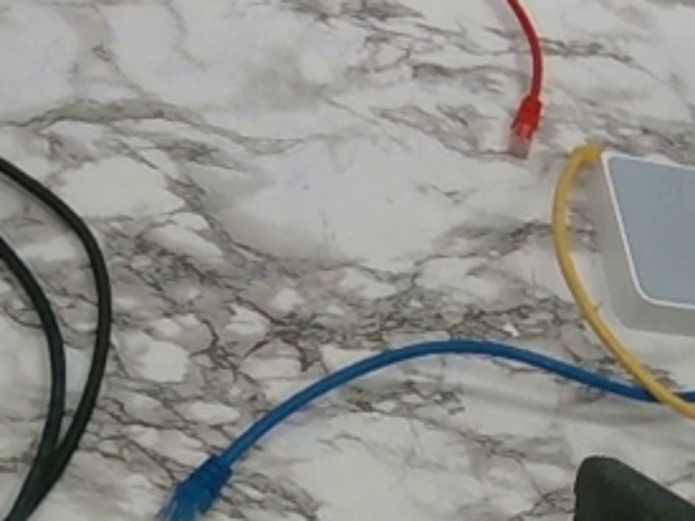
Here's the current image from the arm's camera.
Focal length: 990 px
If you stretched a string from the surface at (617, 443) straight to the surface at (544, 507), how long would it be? 5.6 centimetres
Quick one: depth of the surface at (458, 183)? 54.4 centimetres
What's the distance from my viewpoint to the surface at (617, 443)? 46.3 centimetres
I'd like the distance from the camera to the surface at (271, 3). 59.7 centimetres
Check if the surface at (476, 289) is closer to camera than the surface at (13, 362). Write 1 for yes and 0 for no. 0
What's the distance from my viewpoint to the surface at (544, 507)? 43.0 centimetres
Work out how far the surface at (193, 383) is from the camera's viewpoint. 42.2 centimetres
